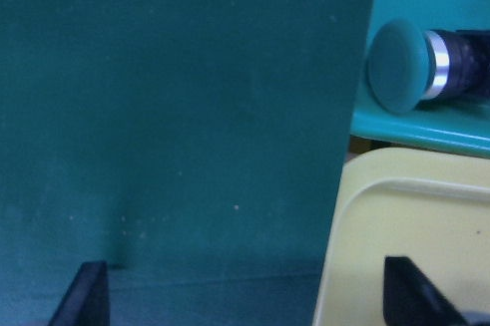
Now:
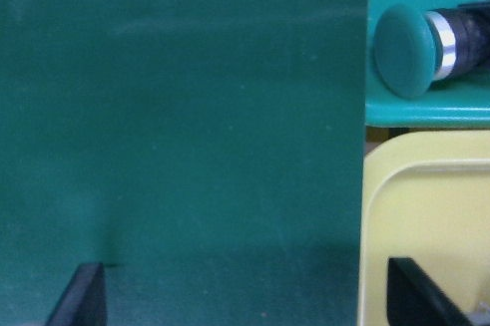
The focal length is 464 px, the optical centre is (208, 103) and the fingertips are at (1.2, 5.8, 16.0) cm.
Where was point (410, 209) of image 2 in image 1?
[380, 226]
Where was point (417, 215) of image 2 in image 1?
[386, 233]
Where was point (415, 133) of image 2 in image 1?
[396, 148]
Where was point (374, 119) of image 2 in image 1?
[359, 129]
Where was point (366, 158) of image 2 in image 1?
[345, 166]
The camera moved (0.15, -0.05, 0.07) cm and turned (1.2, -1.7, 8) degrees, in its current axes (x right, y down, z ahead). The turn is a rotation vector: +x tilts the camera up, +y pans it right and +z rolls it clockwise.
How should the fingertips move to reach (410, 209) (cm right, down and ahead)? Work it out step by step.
Same point in image 1: (380, 226)
Lens distortion: small
Corrected for the turn = (380, 226) rotated by (-1.2, 1.7, -8) degrees = (413, 211)
Disparity in x = 413 - 410 = 3 px, too small to triangulate
Depth by eye ~ 22.7 cm
Right of the camera = (x - centre x) * depth / focal length = (410 - 208) * 22.7 / 464 = 9.9 cm
Down from the camera = (y - centre y) * depth / focal length = (209 - 103) * 22.7 / 464 = 5.2 cm
From the fingertips = (right, down, depth) - fingertips = (9.9, 5.2, 22.7) - (1.2, 5.8, 16.0) = (8.7, -0.6, 6.7) cm
Is that point where the fingertips would close? no
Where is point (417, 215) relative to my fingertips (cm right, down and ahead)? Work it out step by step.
Same point in image 1: (386, 233)
Lens distortion: small
Corrected for the turn = (386, 233) rotated by (-1.2, 1.7, -8) degrees = (420, 218)
Disparity in x = 420 - 417 = 3 px, too small to triangulate
Depth by eye ~ 22.8 cm
Right of the camera = (x - centre x) * depth / focal length = (417 - 208) * 22.8 / 464 = 10.3 cm
Down from the camera = (y - centre y) * depth / focal length = (215 - 103) * 22.8 / 464 = 5.5 cm
From the fingertips = (right, down, depth) - fingertips = (10.3, 5.5, 22.8) - (1.2, 5.8, 16.0) = (9.1, -0.3, 6.8) cm
Is that point where the fingertips would close? no
